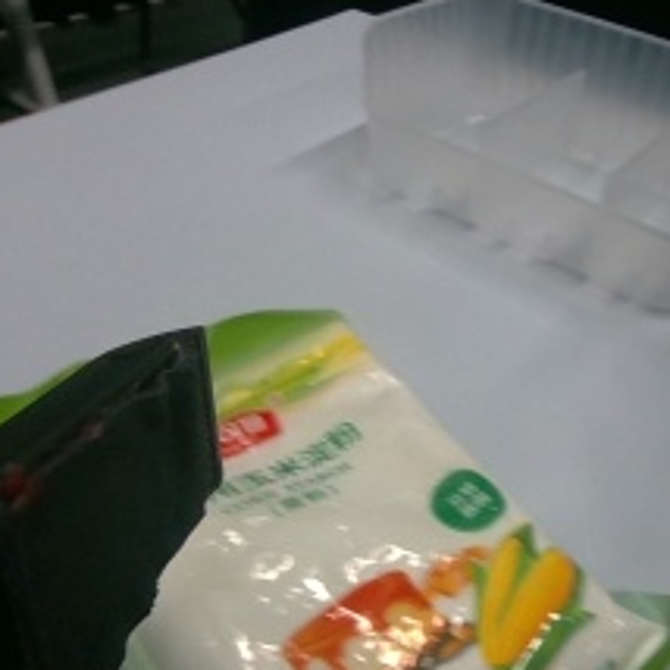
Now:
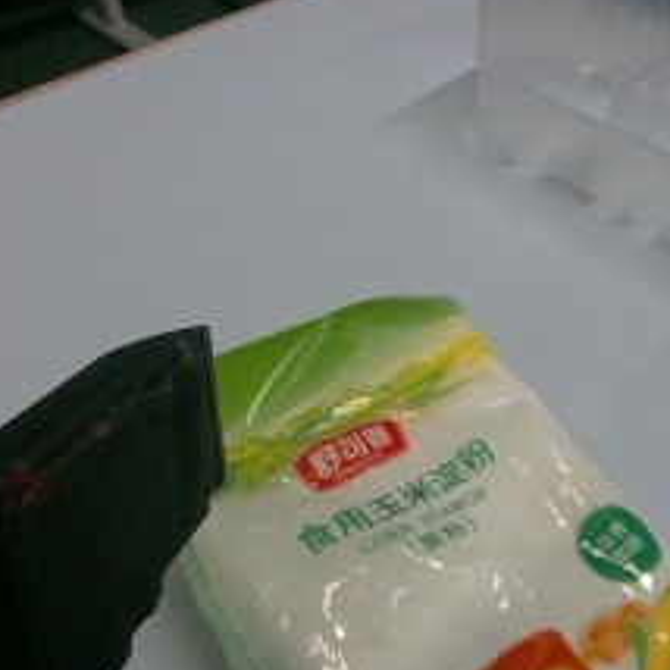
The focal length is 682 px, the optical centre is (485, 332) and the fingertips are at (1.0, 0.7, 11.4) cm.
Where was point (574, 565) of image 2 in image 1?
[425, 519]
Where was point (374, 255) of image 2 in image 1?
[265, 277]
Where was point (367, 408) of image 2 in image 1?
[246, 400]
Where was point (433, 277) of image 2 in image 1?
[325, 295]
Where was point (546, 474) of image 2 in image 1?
[407, 448]
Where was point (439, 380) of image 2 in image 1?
[315, 375]
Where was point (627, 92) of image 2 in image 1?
[497, 129]
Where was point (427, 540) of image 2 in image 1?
[288, 503]
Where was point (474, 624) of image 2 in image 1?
[325, 568]
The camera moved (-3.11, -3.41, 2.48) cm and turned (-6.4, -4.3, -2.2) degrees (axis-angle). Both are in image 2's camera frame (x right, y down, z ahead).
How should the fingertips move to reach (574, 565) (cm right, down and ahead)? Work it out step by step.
Match in image 1: (425, 519)
Lens distortion: small
With the camera's turn undone = (425, 519) rotated by (6.4, 4.3, 2.2) degrees = (472, 437)
Disparity in y = 437 - 565 = -128 px
Pixels from centre = 437 - 332 = 105 px
Depth = (focal length · move down - pixels from centre · move ahead) / disparity = (682 · (-3.41) - 105 · 2.48) / (-128) = (-2325.62 - 260.4) / (-128) = -2586.02 / (-128) = 20.2 cm
Right of the camera = (x - centre x) · depth / focal length = (574 - 485) · 20.2 / 682 = 2.6 cm
Down from the camera = (y - centre y) · depth / focal length = (565 - 332) · 20.2 / 682 = 6.9 cm
From the fingertips = (right, down, depth) - fingertips = (2.6, 6.9, 20.2) - (1.0, 0.7, 11.4) = (1.6, 6.2, 8.8) cm
Would the fingertips close on that exact spot? no
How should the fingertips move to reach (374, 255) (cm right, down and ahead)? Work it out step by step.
Match in image 1: (265, 277)
Lens distortion: small
With the camera's turn undone = (265, 277) rotated by (6.4, 4.3, 2.2) degrees = (321, 194)
Disparity in y = 194 - 255 = -61 px
Pixels from centre = 194 - 332 = -138 px
Depth = (focal length · move down - pixels from centre · move ahead) / disparity = (682 · (-3.41) - (-138) · 2.48) / (-61) = (-2325.62 - (-342.24)) / (-61) = -1983.38 / (-61) = 32.5 cm
Right of the camera = (x - centre x) · depth / focal length = (374 - 485) · 32.5 / 682 = -5.3 cm
Down from the camera = (y - centre y) · depth / focal length = (255 - 332) · 32.5 / 682 = -3.7 cm
From the fingertips = (right, down, depth) - fingertips = (-5.3, -3.7, 32.5) - (1.0, 0.7, 11.4) = (-6.3, -4.4, 21.1) cm
Would the fingertips close on that exact spot? no
